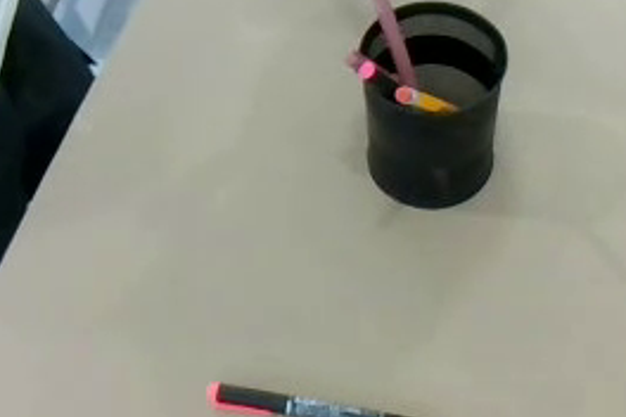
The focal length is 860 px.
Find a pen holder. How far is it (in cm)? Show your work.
Location: (430, 159)
Endpoints: (418, 207), (444, 2)
Apparent size = √((444 − 418)² + (207 − 2)²) = 207 px
Actual size ≈ 12.6 cm
Depth = focal length × actual size ÷ apparent size = 860 × 12.6 ÷ 207 = 52.3 cm
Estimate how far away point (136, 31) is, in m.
0.639
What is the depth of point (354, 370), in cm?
49.4
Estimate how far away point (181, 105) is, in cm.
59.9
